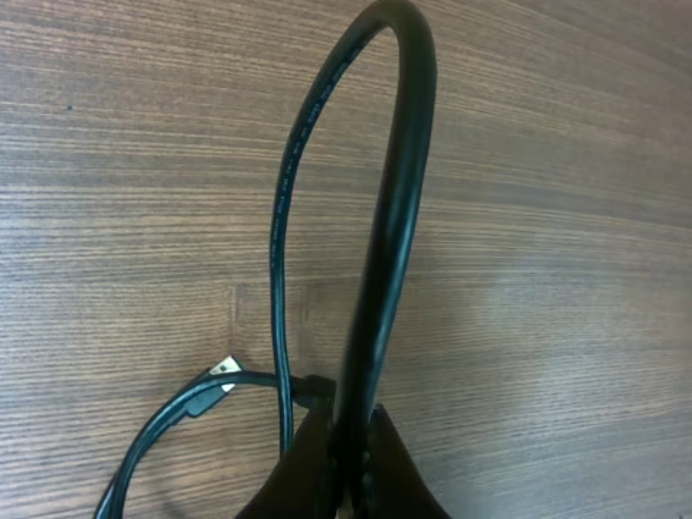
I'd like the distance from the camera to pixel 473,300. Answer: approximately 28.7 centimetres
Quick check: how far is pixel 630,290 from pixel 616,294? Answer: approximately 1.6 centimetres
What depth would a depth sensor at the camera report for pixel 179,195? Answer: approximately 21.8 centimetres
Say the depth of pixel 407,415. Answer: approximately 26.6 centimetres
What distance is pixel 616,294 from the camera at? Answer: approximately 34.2 centimetres
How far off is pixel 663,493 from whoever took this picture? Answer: approximately 36.1 centimetres
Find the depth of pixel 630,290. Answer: approximately 34.8 centimetres
